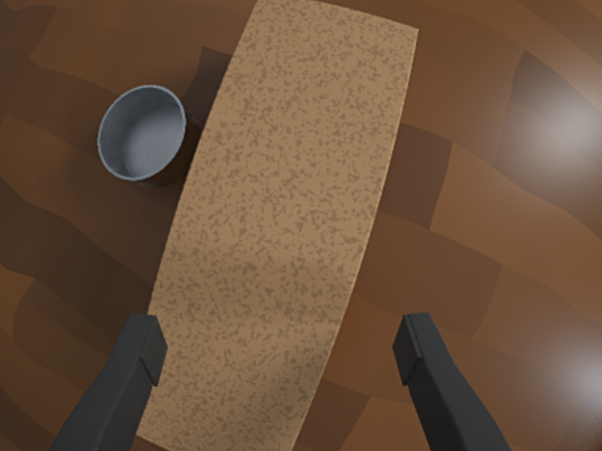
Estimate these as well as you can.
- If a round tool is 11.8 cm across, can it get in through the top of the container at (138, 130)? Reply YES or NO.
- NO
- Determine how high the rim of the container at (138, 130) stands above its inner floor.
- 2.9 cm
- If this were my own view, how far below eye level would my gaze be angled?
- 87°
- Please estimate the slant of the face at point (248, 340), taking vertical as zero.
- 90°
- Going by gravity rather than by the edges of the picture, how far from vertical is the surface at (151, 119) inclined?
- 90°
